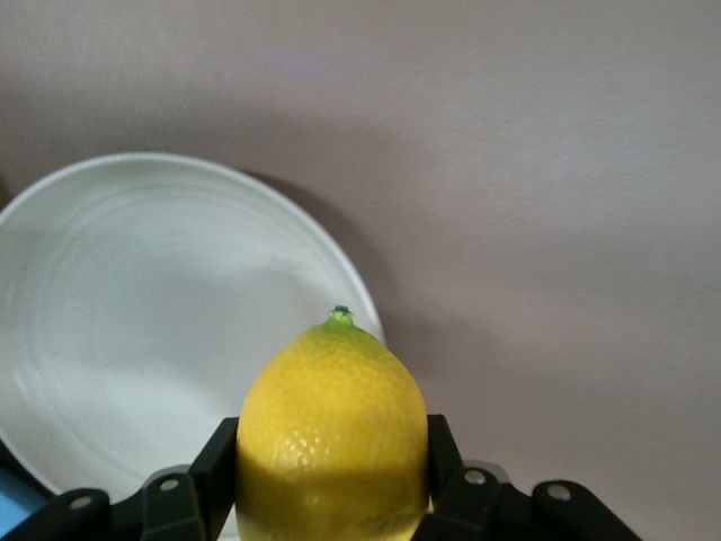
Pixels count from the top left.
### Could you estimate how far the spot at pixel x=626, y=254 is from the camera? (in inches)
It's 7.7 inches away.

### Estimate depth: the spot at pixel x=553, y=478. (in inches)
That's 8.9 inches.

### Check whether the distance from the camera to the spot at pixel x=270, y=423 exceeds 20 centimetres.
no

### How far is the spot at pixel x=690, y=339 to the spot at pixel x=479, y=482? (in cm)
~15.9 centimetres

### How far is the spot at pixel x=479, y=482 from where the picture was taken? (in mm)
About 109 millimetres.

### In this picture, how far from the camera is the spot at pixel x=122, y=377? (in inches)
Depth: 8.5 inches.

